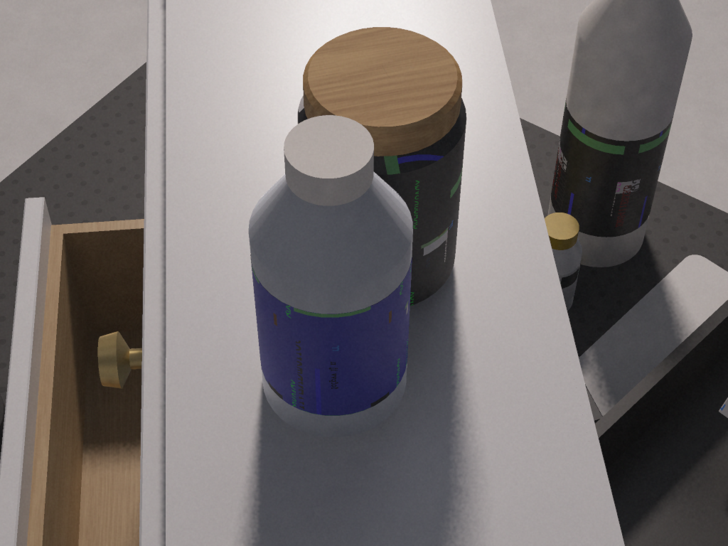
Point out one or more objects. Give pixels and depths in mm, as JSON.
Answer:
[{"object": "bottle", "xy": [332, 283], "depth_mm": 457}]

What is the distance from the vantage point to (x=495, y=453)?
522mm

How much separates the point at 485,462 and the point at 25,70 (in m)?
2.265

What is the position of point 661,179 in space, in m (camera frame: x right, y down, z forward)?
(0.539, -0.169, 2.432)

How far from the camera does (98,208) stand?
1.233 meters

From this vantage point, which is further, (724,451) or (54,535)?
(724,451)

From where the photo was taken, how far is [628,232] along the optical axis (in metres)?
1.160

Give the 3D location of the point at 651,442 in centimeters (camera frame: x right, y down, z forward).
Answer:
(22.8, 13.4, 106.4)

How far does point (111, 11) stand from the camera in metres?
2.737

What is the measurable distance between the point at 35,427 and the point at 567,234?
49.8 centimetres

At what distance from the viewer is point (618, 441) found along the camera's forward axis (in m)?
1.025

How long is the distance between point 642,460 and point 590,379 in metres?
0.086

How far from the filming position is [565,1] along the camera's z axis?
9.055 ft

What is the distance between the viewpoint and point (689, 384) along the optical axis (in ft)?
3.571

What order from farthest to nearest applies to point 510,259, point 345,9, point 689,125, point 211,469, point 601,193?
point 689,125 > point 601,193 > point 345,9 > point 510,259 > point 211,469

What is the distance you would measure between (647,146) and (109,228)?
1.500ft

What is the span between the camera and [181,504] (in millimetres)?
508

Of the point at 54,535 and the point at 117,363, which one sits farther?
the point at 54,535
